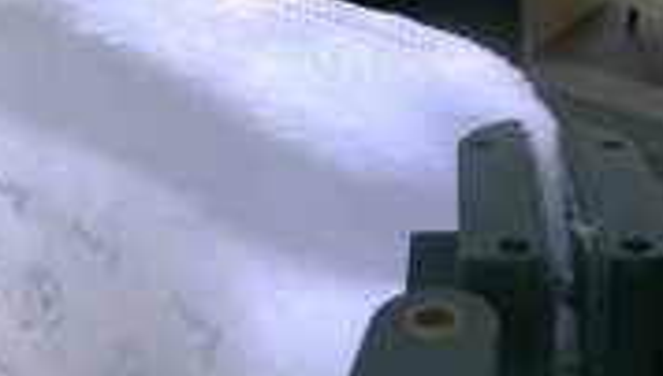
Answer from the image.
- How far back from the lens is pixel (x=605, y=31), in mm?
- 2061 millimetres
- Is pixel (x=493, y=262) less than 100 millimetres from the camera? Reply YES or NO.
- YES
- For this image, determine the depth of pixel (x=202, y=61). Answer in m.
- 0.167 metres
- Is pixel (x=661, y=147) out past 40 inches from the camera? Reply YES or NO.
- YES
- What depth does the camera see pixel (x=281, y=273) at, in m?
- 0.155 metres
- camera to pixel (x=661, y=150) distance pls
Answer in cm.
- 162.2 centimetres
